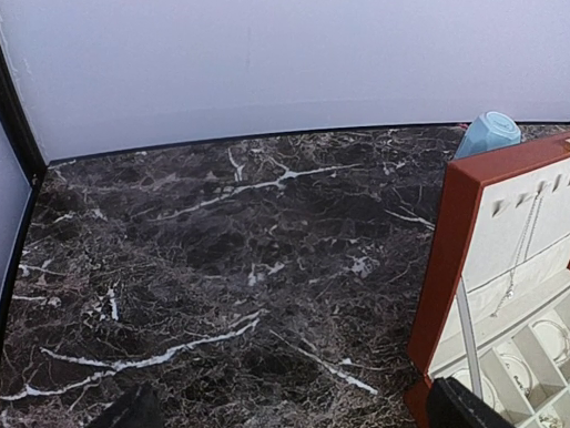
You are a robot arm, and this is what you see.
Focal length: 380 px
Input: Taking 7.2 inches as the threshold, is the surface at x=152, y=51 beyond it from the camera? Return a boolean.
Output: True
Input: Find the depth of the surface at x=565, y=389. Measure in inches.
Output: Roughly 10.5 inches
Input: The surface at x=227, y=344 is how far from the camera, in inches?
Output: Roughly 13.4 inches
Input: Ranking the surface at x=219, y=426 and the surface at x=315, y=101 by distance from the camera, which comes out farther?
Output: The surface at x=315, y=101
Input: Need to know the nearer one: the surface at x=95, y=263 or the surface at x=498, y=44.
Output: The surface at x=95, y=263
